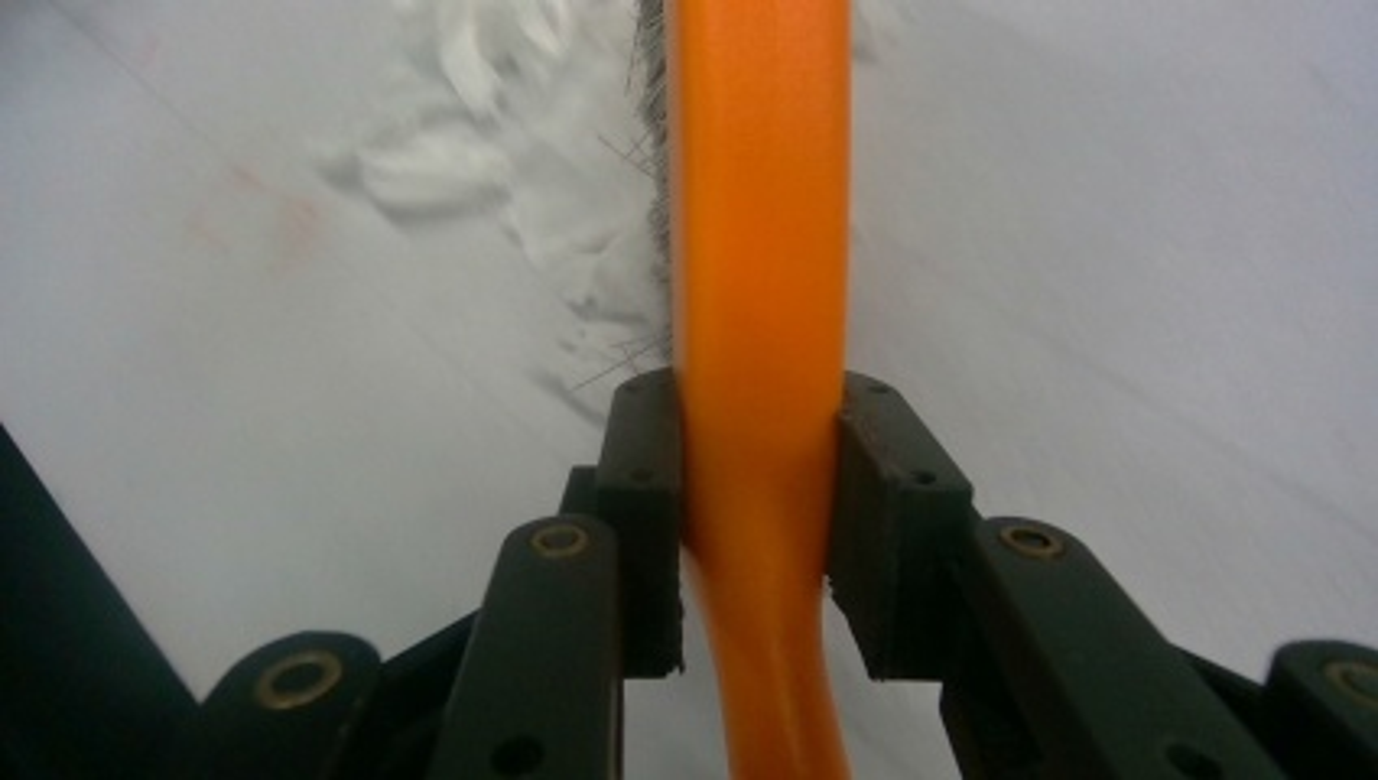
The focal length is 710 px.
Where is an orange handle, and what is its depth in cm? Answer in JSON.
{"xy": [758, 50], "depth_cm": 8.4}
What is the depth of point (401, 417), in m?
0.186
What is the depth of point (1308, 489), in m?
0.139
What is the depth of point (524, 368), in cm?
18.2
